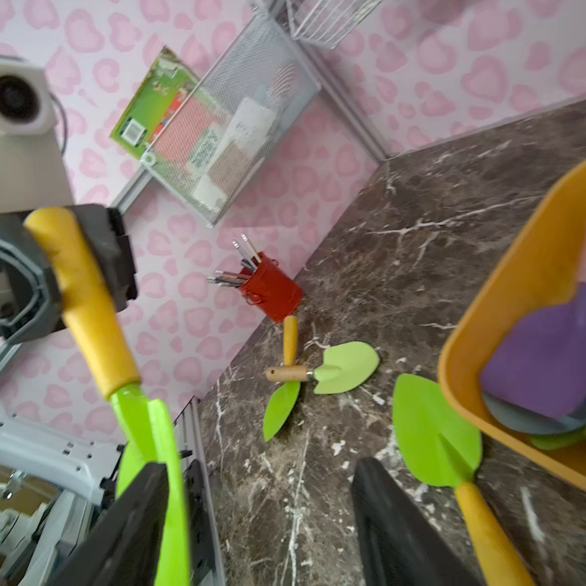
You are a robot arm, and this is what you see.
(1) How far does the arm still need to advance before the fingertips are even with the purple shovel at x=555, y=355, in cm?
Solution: 13.3 centimetres
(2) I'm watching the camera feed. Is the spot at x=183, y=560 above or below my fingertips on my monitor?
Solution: below
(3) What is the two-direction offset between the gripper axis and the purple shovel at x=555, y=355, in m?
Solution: right by 0.217 metres and down by 0.055 metres
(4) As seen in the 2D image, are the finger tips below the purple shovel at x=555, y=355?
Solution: yes
